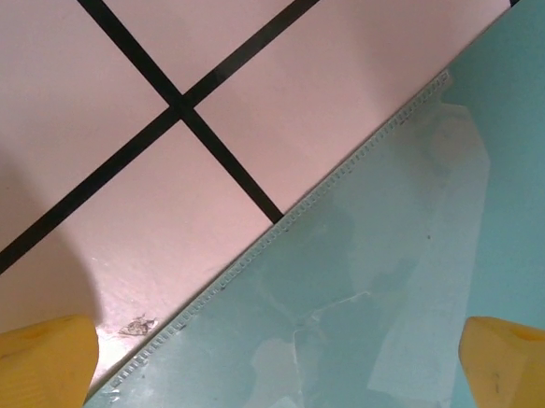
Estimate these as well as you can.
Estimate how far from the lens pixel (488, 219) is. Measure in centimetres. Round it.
approx. 14 cm
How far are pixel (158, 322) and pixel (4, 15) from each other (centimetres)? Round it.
approx. 8 cm
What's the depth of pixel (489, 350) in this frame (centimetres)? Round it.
approx. 8 cm
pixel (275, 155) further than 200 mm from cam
no
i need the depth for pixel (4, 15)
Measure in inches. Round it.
approx. 3 in
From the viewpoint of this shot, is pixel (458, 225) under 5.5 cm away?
no
